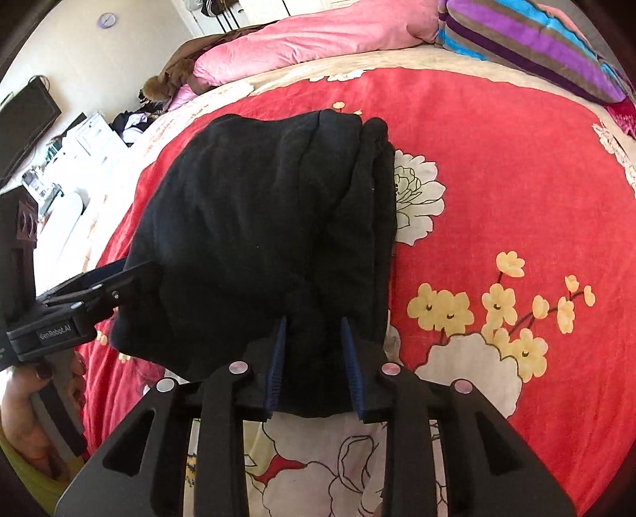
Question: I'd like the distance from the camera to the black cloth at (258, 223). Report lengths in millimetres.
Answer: 125 millimetres

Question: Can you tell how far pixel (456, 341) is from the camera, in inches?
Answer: 4.4 inches

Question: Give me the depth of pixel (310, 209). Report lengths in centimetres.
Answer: 12.7 centimetres

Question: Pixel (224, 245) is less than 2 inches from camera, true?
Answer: nope

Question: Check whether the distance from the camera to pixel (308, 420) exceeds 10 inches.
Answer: nope

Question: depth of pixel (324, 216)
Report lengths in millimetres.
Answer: 131 millimetres

